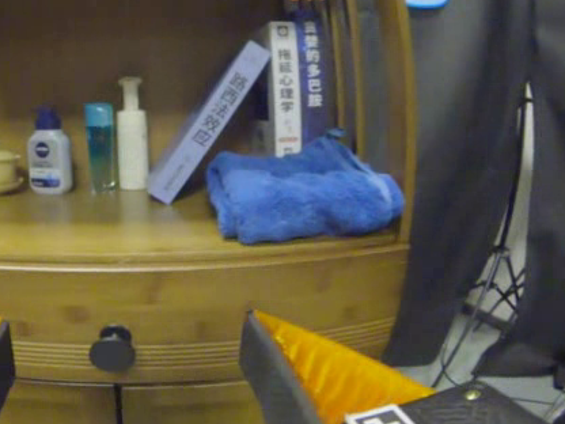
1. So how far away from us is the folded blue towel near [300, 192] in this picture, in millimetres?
404 mm.
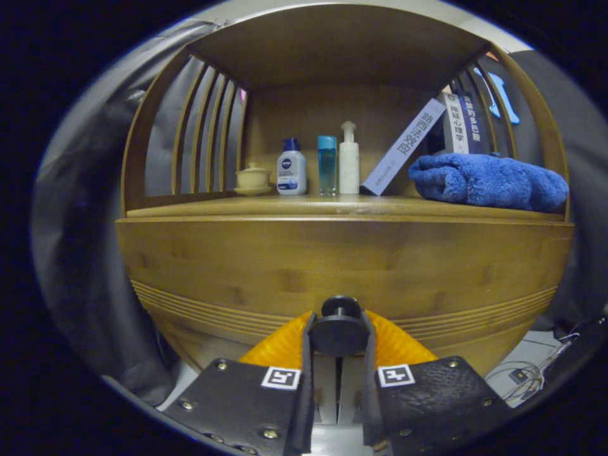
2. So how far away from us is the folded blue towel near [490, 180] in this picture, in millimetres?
120 mm.
